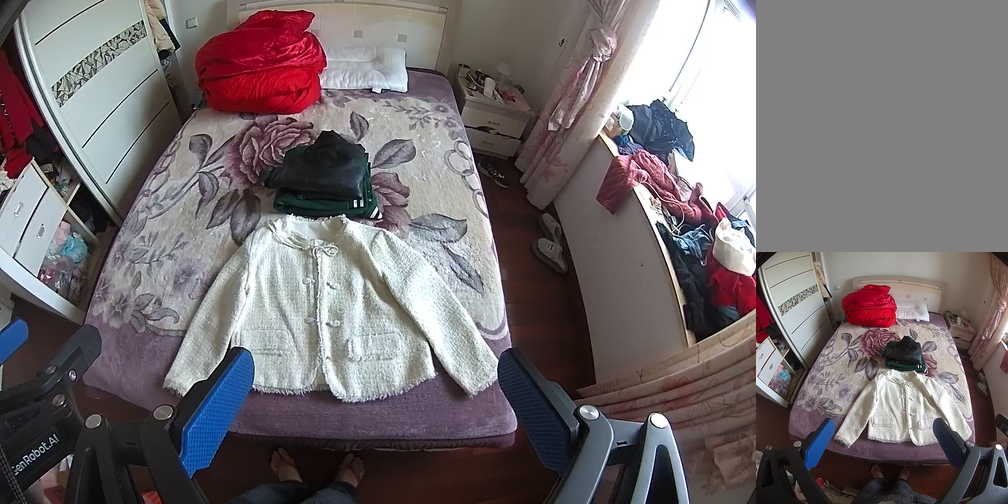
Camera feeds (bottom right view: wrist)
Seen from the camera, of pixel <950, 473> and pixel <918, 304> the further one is pixel <918, 304>.
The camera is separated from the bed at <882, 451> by 0.69 m.
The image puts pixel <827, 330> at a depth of 2.13 m.
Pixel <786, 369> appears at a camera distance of 1.44 m.
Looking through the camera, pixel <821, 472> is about 0.99 m away.
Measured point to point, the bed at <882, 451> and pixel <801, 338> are 1.89 m apart.
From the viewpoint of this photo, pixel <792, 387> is 1.55 m away.
